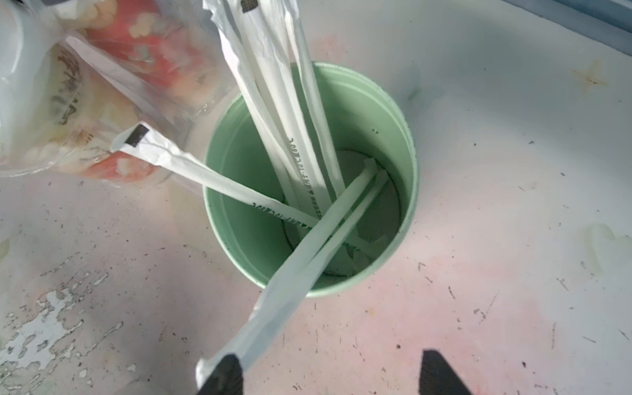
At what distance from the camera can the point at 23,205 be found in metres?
0.38

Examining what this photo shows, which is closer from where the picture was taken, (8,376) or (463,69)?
(463,69)

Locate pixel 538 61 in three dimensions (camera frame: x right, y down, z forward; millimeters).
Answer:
(206, -118, 314)

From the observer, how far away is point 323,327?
0.31 meters

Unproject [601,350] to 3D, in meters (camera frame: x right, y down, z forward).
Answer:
(0.221, 0.109, 0.278)

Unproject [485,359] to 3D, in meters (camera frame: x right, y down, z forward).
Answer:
(0.135, 0.118, 0.288)

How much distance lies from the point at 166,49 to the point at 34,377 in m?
0.31

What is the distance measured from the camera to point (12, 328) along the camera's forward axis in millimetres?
357

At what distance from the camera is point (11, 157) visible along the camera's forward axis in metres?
0.20

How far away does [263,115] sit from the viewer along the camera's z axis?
169mm

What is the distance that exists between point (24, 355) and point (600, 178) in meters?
0.54

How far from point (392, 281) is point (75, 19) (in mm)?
285

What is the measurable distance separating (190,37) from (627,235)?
38.4cm

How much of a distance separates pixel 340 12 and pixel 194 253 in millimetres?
268

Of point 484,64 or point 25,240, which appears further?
point 25,240

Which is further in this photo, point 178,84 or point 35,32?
point 178,84

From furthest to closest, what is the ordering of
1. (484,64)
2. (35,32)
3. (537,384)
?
(484,64), (537,384), (35,32)

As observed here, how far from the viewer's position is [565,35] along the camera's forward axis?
12.32 inches

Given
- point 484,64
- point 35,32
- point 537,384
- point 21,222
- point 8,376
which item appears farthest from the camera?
point 21,222

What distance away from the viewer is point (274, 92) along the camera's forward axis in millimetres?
165

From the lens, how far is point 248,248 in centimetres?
18.7

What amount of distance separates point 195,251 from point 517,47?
35.3cm

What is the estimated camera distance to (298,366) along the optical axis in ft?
1.01
